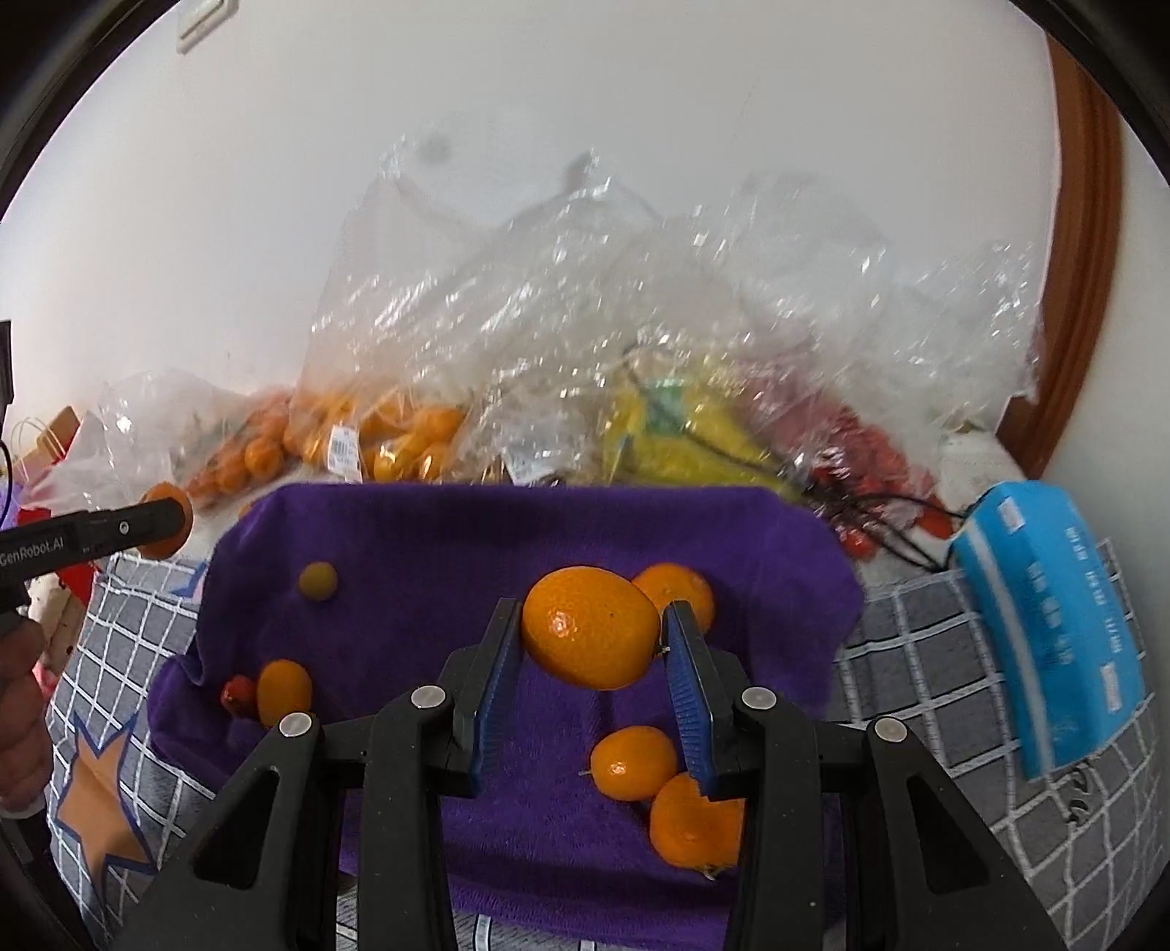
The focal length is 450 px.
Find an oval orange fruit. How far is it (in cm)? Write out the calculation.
Position in the image: (591, 628)
Edges: (525, 601), (654, 653)
Size in the image = √((654 - 525)² + (653 - 601)²) = 139 px
Actual size ≈ 3.6 cm
Distance = focal length · actual size / size in the image = 450 · 3.6 / 139 = 11.7 cm
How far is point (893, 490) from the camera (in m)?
0.23
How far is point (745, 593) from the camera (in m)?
0.21
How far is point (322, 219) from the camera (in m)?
0.27
